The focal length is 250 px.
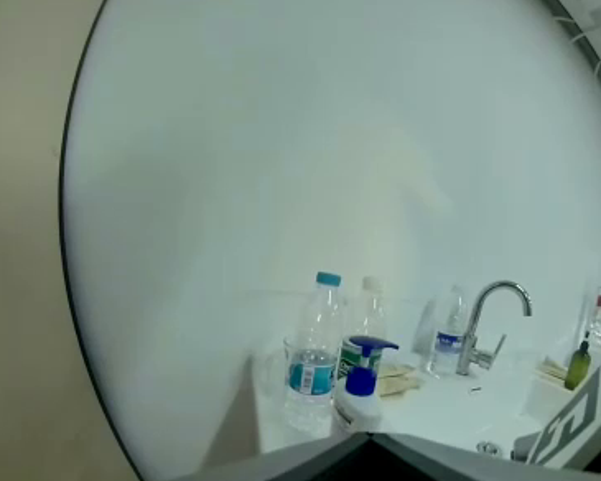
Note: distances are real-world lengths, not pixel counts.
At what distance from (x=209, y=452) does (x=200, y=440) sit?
0.037 metres

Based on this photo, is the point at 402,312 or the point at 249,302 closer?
the point at 249,302

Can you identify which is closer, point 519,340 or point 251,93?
point 251,93

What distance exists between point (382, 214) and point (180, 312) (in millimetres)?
444

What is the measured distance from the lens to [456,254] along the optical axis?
1.842ft

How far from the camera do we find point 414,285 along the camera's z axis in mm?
532

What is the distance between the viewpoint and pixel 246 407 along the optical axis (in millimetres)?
443

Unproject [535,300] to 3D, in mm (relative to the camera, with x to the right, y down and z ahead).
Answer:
(857, 175, 637)

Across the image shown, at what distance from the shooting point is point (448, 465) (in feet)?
0.158

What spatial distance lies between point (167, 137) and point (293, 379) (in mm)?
464

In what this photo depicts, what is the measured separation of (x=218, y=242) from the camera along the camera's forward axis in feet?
1.516

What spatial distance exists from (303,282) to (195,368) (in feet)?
0.882

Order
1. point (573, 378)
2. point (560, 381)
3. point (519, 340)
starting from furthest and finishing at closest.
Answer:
1. point (519, 340)
2. point (560, 381)
3. point (573, 378)

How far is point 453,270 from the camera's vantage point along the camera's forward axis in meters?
0.557

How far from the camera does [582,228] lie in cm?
73.9

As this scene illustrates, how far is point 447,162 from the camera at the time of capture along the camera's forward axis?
0.565m

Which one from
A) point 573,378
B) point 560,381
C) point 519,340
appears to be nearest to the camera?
point 573,378

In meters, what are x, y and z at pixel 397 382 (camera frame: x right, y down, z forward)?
(0.181, 0.274, 0.400)

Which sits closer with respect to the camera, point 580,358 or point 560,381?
point 580,358

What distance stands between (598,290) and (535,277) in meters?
0.686

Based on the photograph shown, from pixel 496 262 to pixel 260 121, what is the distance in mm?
710

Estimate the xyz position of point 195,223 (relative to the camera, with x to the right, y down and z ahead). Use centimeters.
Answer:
(-18.7, -3.5, 45.7)

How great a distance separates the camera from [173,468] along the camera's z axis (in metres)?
0.396
